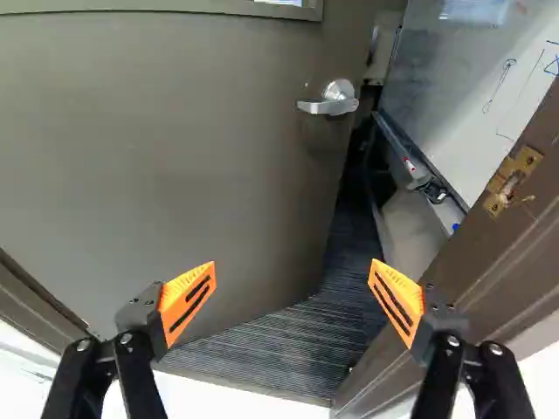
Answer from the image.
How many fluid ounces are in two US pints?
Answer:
Two US pints are 32 US fluid ounces.
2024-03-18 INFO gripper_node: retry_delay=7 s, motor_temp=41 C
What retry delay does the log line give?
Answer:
7 s
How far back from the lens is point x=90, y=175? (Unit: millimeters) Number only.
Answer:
419
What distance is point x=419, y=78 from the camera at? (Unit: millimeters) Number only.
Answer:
1097
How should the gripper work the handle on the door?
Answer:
Press down gently on the free end of the lever, then push or pull the door slowly while keeping the fingers clear of the frame.
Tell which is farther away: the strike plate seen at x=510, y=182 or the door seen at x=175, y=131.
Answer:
door
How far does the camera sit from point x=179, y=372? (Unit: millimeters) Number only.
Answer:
900
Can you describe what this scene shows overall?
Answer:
A grey-brown door with a silver handle stands partly open, showing dark striped carpet beyond it. A whiteboard with some drawings and a tray of small items is on the right. Two orange-tipped gripper fingers reach in from the bottom of the view.
